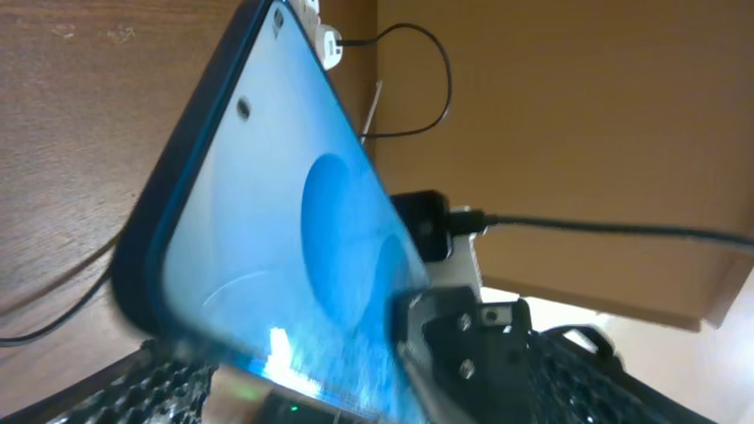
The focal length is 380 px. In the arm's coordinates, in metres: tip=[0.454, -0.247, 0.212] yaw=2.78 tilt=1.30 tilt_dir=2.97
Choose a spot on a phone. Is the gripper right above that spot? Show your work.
Phone: pixel (265, 259)
Going straight down, the gripper lands at: (351, 344)
Gap right in the picture ≈ -0.026 m
Gap up in the picture ≈ 0.032 m
Picture right, in the arm's axes = (cos(yaw), sin(yaw)) = (cos(2.78), sin(2.78)) = (-0.935, 0.354)
Picture up, in the arm's axes = (-sin(yaw), cos(yaw)) = (-0.354, -0.935)
Move = gap right × picture right + gap up × picture up = -0.026 × (-0.935, 0.354) + 0.032 × (-0.354, -0.935) = (0.013, -0.039) m
Goal = tip + move = (0.454, -0.247) + (0.013, -0.039) = (0.467, -0.286) m
Length of the move = √(0.013² + (-0.039)²) = 0.041 m
Lined up (within 0.02 m)? 0.041 ≥ 0.02, so no
